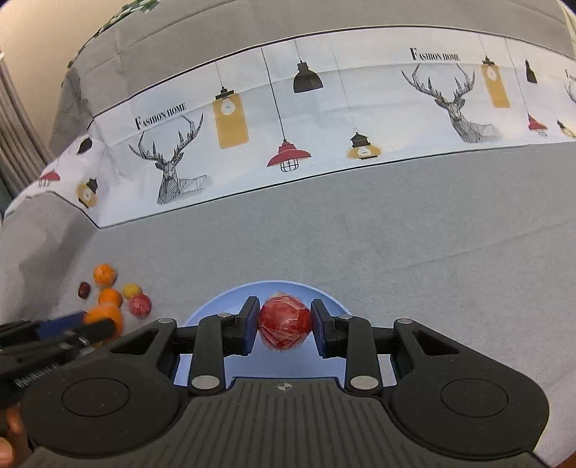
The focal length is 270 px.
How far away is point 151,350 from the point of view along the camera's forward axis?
69 mm

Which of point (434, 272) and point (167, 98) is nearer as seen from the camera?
point (434, 272)

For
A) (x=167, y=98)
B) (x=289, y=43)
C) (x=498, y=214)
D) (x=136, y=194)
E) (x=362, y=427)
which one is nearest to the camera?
(x=362, y=427)

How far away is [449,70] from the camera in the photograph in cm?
40.5

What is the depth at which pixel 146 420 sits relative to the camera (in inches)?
1.60

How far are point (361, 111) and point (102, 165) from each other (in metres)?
0.587

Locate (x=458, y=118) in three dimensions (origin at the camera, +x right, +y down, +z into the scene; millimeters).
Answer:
(351, -251, 423)

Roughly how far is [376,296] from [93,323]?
262 mm

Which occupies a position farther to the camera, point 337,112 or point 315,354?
point 337,112

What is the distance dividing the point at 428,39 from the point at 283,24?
1.004ft

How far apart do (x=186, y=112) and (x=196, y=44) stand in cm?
15.4

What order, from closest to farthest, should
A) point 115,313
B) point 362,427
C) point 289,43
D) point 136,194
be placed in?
1. point 362,427
2. point 115,313
3. point 289,43
4. point 136,194

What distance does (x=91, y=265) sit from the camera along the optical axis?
0.414 m

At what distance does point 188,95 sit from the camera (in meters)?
0.479

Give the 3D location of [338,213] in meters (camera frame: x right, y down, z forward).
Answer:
(0.072, -0.040, 0.361)

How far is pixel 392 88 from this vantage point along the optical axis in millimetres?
437

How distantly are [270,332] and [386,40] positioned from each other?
567 mm

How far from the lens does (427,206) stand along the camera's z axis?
1.074 ft

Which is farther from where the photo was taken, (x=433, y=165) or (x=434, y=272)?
(x=433, y=165)

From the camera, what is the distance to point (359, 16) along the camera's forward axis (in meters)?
0.383

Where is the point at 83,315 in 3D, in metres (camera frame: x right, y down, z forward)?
(-0.183, 0.066, 0.187)

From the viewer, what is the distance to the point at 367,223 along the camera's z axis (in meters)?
0.334

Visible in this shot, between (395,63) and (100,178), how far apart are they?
68.7 cm
